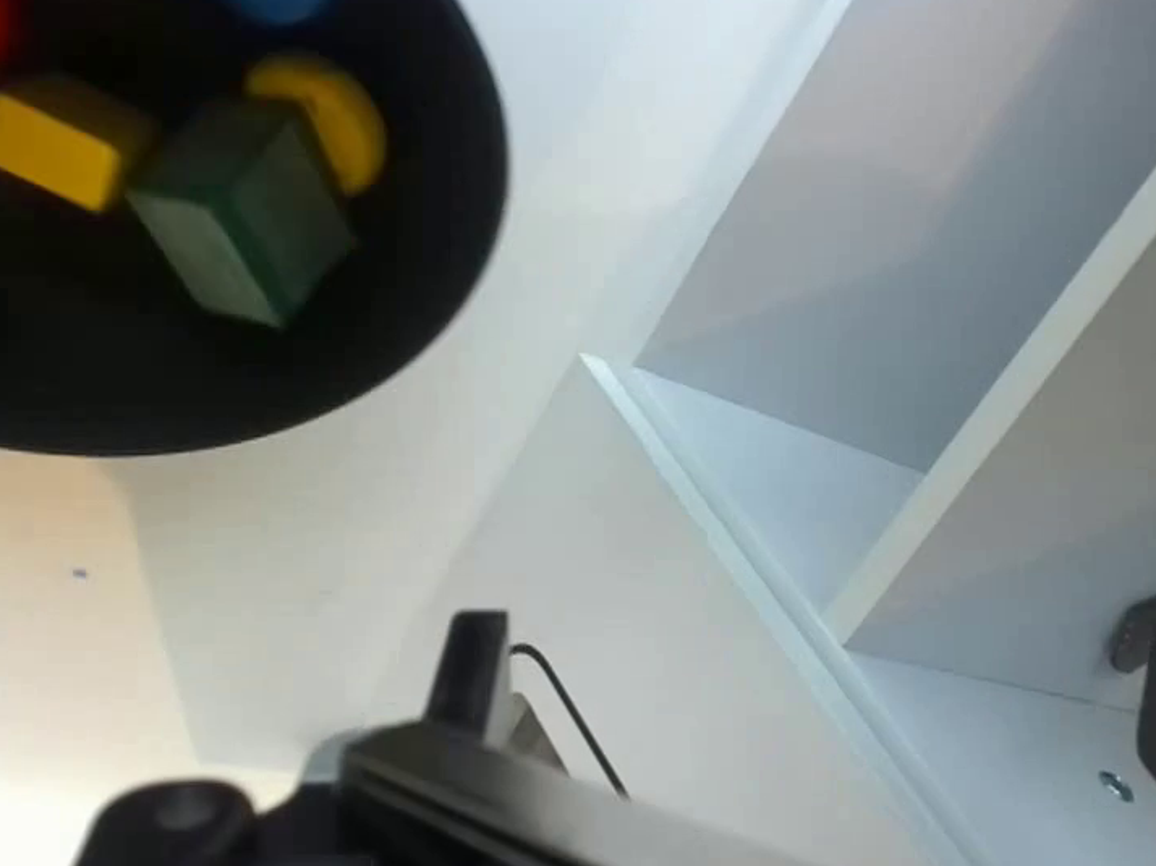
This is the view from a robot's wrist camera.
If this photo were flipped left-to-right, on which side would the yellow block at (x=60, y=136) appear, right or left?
right
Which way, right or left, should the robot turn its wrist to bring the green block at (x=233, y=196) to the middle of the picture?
left
